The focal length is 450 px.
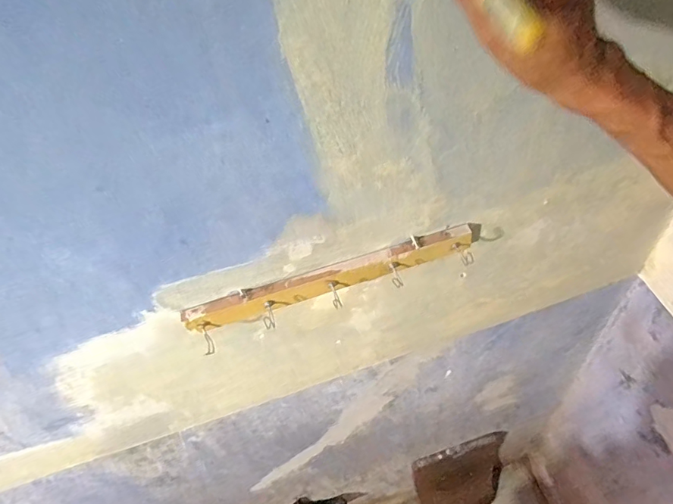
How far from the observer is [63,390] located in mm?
680

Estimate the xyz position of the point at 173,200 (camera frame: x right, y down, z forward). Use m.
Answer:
(-0.161, -0.051, 0.482)

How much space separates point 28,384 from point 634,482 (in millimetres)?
1339

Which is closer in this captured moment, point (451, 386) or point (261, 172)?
point (261, 172)

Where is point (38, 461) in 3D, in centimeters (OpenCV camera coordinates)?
(-49.1, 35.0, 82.2)

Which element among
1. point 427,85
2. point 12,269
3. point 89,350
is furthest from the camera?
point 89,350

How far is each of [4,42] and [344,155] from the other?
27.9 centimetres

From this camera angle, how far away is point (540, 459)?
1728 millimetres

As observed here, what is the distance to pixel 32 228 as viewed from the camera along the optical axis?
47.0 centimetres

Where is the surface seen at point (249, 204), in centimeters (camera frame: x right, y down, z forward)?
(-9.1, -5.1, 50.7)

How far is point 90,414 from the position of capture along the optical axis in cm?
74.8

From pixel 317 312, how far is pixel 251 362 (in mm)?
148

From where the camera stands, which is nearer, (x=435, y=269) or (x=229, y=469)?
(x=435, y=269)

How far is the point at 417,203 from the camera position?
1.859 feet

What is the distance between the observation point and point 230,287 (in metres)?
0.598

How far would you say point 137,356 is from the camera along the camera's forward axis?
2.162ft

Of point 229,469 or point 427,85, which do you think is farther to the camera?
point 229,469

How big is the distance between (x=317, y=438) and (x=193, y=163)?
2.727 feet

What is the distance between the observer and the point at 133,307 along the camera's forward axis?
0.585 m

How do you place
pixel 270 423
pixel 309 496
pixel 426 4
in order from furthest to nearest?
1. pixel 309 496
2. pixel 270 423
3. pixel 426 4

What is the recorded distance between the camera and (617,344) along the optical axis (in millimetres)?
1035

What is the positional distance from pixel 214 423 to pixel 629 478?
107.4 cm

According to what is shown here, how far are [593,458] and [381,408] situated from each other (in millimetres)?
768
